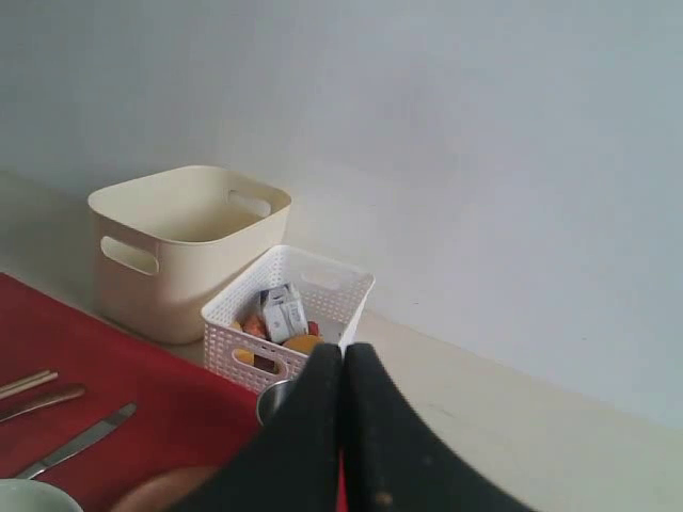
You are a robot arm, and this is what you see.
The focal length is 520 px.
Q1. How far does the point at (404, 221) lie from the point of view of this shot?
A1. 0.708 metres

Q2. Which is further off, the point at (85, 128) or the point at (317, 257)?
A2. the point at (85, 128)

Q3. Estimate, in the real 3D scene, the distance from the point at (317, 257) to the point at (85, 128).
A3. 0.483 metres

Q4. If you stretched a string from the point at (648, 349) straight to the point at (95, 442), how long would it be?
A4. 0.611 metres

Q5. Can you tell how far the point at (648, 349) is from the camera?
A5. 0.635 metres

